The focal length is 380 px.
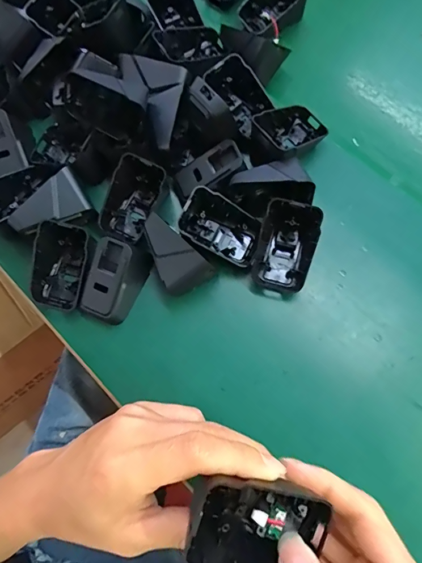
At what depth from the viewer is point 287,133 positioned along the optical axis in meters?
0.358

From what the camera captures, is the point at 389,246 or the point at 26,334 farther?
the point at 26,334

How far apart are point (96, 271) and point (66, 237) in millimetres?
43

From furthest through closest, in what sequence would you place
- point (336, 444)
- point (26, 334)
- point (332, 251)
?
point (26, 334), point (332, 251), point (336, 444)

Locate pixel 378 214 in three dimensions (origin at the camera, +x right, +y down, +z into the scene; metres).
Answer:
(0.147, -0.059, 0.339)

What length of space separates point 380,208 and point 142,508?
0.974 ft

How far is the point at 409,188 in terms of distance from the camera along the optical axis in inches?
13.86

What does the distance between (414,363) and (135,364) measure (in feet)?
0.723

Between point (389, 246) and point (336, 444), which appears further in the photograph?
point (389, 246)

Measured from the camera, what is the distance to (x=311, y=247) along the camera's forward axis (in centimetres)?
29.9

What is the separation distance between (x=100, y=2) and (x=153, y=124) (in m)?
0.140

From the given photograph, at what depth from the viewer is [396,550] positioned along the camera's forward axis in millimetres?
184

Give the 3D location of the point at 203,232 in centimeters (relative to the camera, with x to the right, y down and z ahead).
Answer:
(-0.7, -4.1, 32.8)

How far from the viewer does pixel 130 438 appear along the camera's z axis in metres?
0.196

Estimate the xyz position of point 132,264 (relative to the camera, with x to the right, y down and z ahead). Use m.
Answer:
(-0.062, -0.014, 0.303)

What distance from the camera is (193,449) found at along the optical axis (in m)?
0.179

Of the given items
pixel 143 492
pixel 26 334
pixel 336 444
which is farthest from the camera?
pixel 26 334

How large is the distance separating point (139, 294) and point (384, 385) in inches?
8.20

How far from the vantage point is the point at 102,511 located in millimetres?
189

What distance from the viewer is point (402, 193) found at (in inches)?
13.79

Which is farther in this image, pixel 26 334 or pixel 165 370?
pixel 26 334

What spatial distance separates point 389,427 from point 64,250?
0.293m

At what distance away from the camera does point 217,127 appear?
1.025 feet
